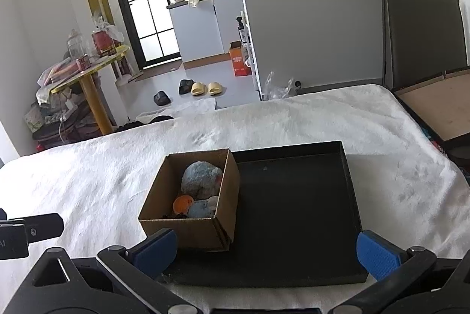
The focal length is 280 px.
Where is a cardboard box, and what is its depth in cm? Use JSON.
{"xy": [183, 228], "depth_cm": 41.7}
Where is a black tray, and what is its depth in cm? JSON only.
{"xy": [295, 216], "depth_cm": 49.4}
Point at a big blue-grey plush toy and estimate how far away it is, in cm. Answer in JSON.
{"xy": [200, 178], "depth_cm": 51.5}
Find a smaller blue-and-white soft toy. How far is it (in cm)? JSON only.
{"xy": [201, 208], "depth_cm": 48.0}
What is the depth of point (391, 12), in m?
0.761
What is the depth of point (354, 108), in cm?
76.5
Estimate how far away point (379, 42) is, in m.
1.599
